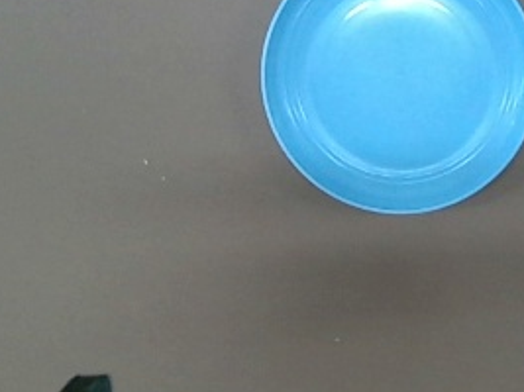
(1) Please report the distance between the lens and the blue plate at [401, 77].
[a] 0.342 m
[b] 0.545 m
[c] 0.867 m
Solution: b
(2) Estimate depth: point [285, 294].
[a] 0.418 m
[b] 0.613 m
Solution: b
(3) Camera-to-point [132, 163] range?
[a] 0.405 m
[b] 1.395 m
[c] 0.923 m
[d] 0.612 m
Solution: d
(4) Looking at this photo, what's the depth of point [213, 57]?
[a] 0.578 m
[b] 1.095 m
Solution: a
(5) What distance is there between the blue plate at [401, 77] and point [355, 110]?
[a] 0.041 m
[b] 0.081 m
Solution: a
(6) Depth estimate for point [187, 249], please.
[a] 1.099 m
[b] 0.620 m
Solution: b
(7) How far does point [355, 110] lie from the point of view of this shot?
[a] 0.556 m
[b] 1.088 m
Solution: a
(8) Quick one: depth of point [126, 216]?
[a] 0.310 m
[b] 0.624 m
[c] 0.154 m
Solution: b
